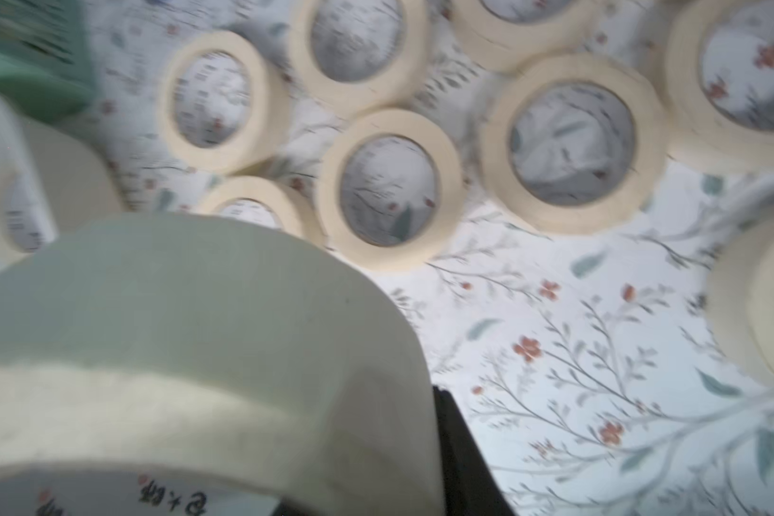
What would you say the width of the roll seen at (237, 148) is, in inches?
4.8 in
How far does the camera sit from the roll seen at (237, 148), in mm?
275 mm
